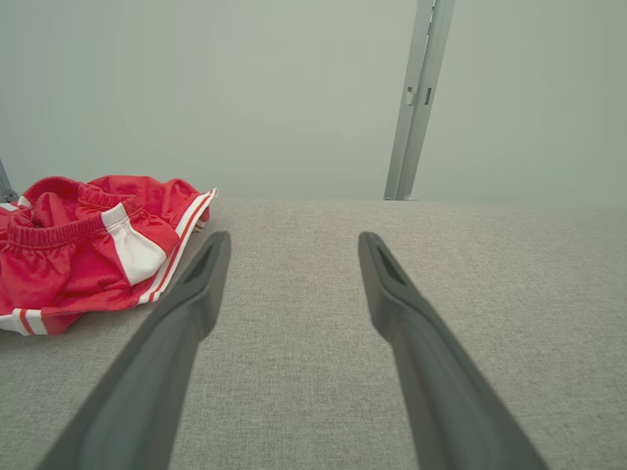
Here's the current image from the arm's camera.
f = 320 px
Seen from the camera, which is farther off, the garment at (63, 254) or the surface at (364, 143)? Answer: the surface at (364, 143)
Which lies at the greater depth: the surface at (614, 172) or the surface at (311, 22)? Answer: the surface at (614, 172)
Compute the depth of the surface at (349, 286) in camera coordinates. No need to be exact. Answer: ~30 centimetres
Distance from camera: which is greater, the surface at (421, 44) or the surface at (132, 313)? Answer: the surface at (421, 44)
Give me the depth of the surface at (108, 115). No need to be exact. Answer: ~57 centimetres
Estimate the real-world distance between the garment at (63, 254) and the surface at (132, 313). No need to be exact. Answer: ~7 centimetres
